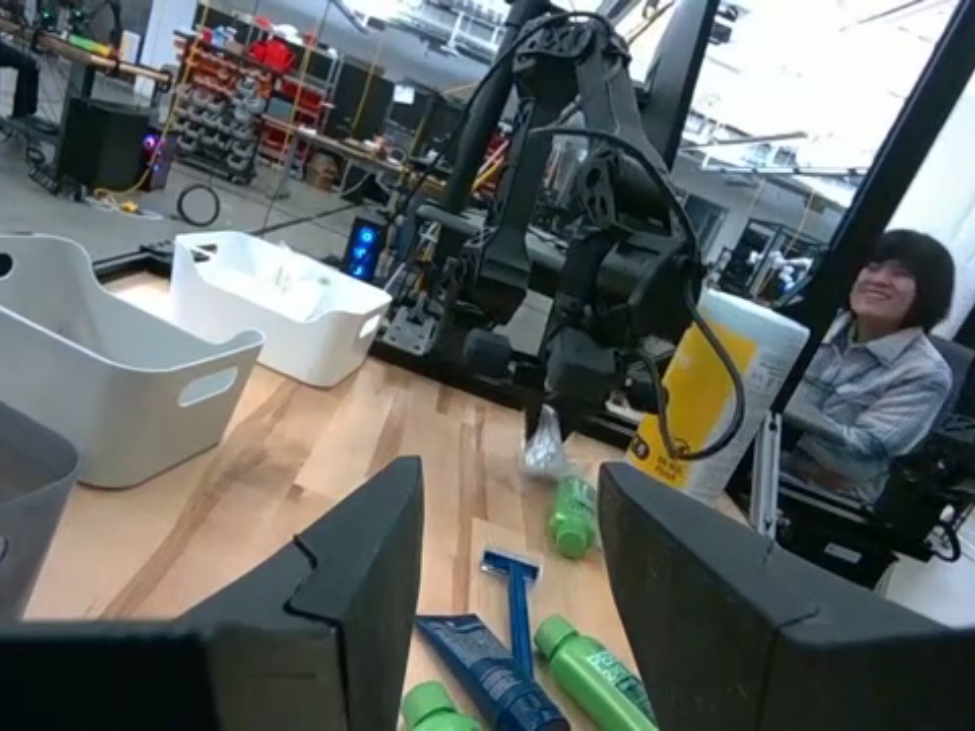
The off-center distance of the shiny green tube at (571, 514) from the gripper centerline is 82 mm right.
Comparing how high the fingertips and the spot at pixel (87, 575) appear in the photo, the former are higher.
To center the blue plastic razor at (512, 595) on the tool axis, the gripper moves 28 mm right and 225 mm down.
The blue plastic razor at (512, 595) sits 340 mm from the gripper's fingertips.
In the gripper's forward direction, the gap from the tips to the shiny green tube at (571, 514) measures 352 mm.
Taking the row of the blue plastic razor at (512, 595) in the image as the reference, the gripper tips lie above it.
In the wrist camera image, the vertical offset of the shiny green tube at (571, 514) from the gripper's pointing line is 227 mm down.
